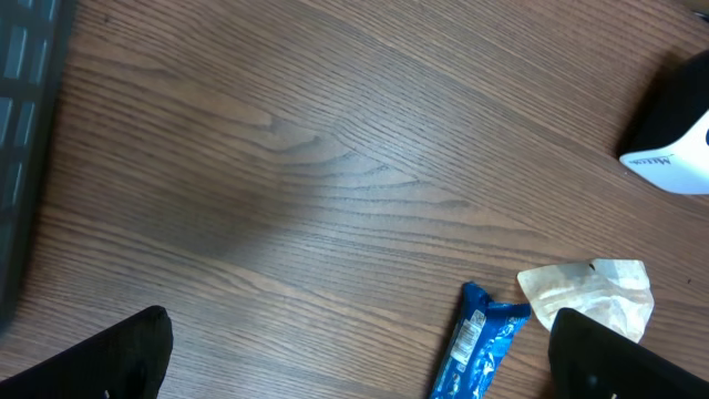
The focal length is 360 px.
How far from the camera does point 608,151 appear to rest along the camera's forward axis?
35.2 centimetres

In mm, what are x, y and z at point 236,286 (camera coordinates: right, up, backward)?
(-98, -70, -294)

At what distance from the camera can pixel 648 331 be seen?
396mm

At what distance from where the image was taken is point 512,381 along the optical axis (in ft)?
1.203

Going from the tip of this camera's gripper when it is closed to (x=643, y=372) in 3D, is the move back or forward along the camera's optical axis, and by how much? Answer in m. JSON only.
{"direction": "back", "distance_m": 0.034}

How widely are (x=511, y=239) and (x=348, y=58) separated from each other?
0.223 metres

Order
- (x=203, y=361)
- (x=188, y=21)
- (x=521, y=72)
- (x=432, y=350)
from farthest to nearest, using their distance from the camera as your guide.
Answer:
(x=432, y=350) → (x=521, y=72) → (x=203, y=361) → (x=188, y=21)

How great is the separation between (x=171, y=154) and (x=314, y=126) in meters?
0.110

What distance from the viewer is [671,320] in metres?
0.401

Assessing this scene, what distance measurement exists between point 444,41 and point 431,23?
0.018 metres

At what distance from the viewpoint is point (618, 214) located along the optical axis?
365 millimetres

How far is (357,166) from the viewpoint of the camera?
30.1 centimetres

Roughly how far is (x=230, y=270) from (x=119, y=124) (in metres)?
0.137

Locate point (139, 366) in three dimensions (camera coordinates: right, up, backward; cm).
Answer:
(-4.8, -3.6, -7.8)

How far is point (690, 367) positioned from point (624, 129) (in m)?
0.300

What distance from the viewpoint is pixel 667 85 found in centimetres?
34.2

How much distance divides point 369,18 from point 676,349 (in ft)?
1.615

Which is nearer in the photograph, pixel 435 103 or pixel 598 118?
pixel 435 103

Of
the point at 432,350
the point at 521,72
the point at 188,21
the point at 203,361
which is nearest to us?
the point at 188,21

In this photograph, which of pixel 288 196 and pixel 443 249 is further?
pixel 443 249

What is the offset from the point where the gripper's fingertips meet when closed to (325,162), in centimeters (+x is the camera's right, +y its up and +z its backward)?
(-2.5, 6.5, -20.0)

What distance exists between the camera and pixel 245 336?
302 millimetres

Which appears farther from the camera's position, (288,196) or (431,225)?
(431,225)

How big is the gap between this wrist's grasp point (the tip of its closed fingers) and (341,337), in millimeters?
242

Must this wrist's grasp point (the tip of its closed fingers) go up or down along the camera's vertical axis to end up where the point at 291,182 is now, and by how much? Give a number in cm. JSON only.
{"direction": "up", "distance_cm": 4.9}

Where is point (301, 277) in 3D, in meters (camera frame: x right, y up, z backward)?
(-0.046, -0.065, -0.305)

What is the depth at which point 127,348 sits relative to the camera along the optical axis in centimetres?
7.5
